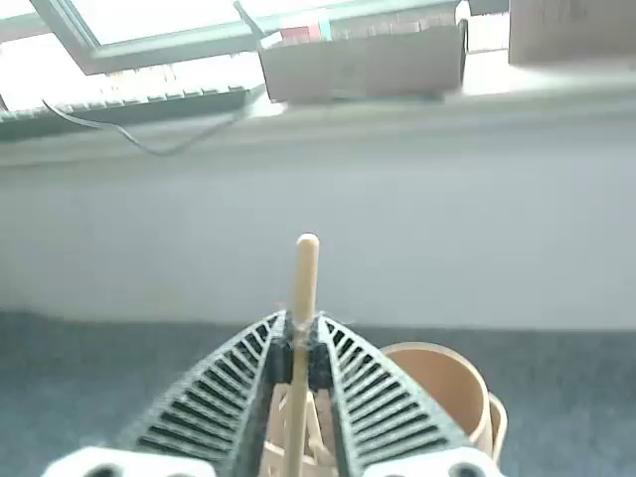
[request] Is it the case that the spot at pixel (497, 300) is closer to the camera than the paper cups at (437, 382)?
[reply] No.
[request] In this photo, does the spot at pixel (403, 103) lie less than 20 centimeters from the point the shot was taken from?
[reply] No.
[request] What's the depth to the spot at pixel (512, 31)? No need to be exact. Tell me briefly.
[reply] 41 centimeters or so.
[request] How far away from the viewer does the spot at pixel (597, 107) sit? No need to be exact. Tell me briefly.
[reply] Somewhere near 37 centimeters.
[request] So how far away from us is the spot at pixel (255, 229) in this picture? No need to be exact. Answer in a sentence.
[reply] It's 53 centimeters away.
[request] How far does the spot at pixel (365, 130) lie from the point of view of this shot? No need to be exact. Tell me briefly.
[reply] 42 centimeters.
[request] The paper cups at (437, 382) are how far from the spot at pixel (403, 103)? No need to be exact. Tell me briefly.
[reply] Estimated: 24 centimeters.
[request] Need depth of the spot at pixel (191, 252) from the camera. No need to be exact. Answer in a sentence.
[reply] The camera is 58 centimeters from the spot at pixel (191, 252).
